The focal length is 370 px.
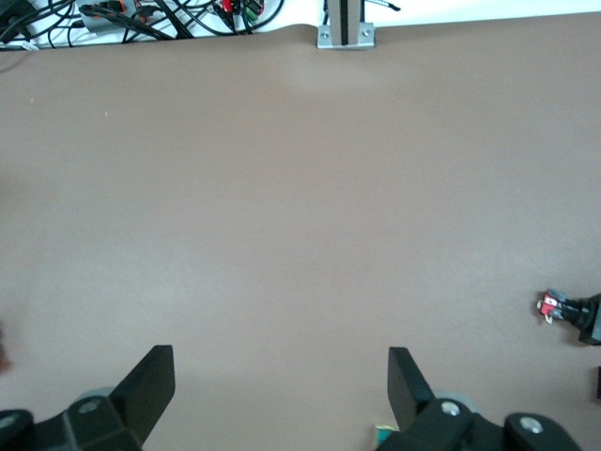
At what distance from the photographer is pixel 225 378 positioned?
1.371ft

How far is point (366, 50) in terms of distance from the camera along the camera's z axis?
20.33 inches

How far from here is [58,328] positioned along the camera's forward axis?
461 millimetres

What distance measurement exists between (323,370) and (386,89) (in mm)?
371

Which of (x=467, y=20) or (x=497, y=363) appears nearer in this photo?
(x=497, y=363)

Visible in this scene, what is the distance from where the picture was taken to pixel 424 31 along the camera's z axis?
51.2 cm

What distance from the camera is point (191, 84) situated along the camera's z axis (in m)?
0.54

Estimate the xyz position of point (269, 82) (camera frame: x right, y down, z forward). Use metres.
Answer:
(-0.048, -0.212, 0.523)

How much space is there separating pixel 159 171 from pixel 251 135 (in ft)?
0.45

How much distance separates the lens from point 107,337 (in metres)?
0.45

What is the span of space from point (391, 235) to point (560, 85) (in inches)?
11.67

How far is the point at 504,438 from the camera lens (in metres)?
0.10

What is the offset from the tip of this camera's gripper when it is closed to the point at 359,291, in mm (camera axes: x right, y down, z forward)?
(75, 10, 261)

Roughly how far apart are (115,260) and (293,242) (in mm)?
238

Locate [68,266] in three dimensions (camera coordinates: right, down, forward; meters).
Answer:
(-0.315, 0.049, 0.484)

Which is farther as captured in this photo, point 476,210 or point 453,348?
point 476,210

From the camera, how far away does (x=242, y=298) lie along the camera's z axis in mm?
441

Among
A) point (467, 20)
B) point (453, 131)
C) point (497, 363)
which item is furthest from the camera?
point (467, 20)

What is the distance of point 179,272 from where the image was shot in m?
0.46

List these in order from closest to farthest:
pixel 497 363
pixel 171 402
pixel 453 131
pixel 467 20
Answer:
pixel 497 363
pixel 171 402
pixel 453 131
pixel 467 20

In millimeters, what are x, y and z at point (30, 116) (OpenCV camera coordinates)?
(-427, -178, 564)

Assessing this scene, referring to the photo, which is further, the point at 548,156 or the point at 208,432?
the point at 548,156

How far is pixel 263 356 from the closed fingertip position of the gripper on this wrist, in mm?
271

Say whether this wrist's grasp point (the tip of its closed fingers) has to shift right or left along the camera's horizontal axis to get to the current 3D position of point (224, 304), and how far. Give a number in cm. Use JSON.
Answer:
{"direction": "left", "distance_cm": 8.5}

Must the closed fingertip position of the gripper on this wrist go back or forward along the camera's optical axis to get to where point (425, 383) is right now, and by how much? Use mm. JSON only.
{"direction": "back", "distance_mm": 45}

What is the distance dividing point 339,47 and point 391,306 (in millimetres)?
367

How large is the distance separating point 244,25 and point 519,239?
0.49 m
